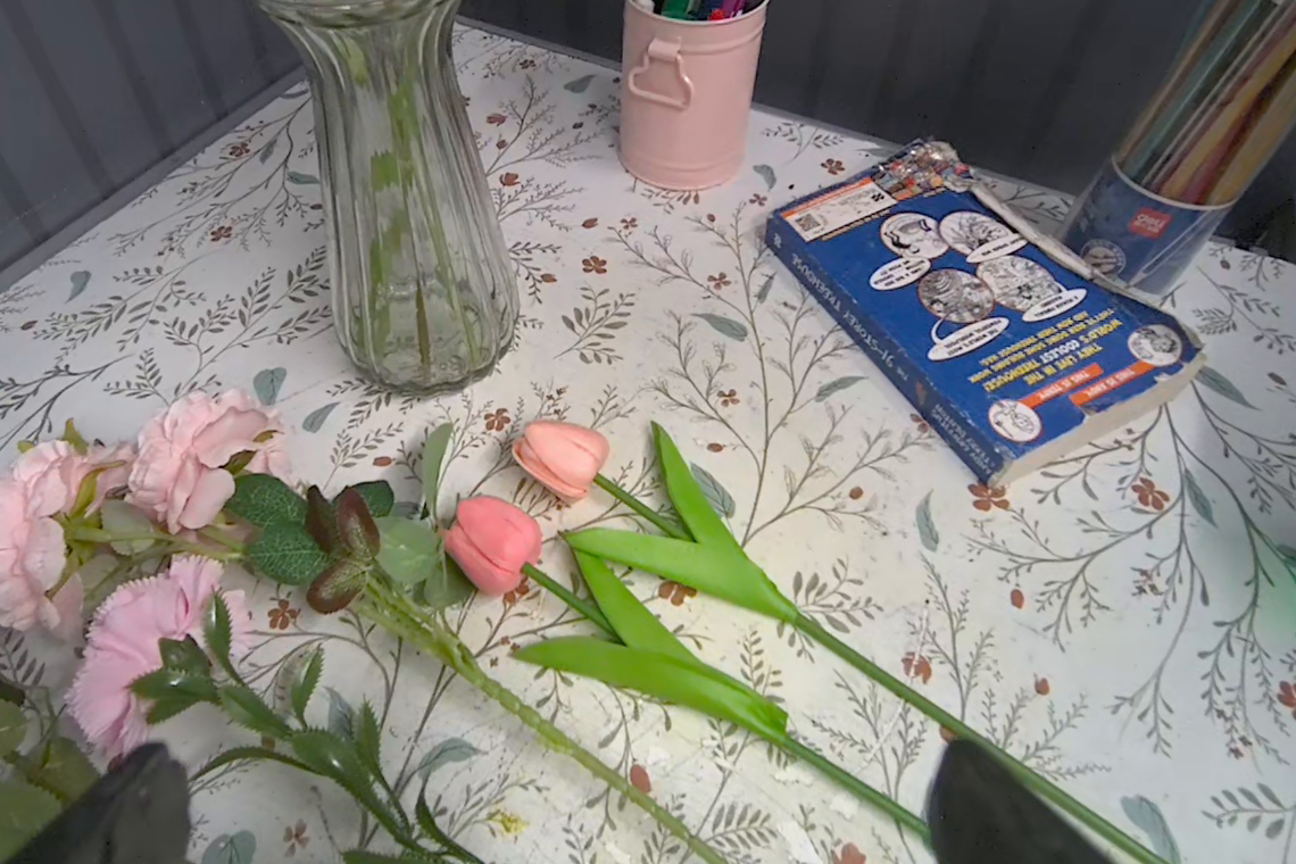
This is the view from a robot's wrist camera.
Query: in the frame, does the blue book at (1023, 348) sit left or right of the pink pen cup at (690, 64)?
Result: right
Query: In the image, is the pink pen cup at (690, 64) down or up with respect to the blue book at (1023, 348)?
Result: up
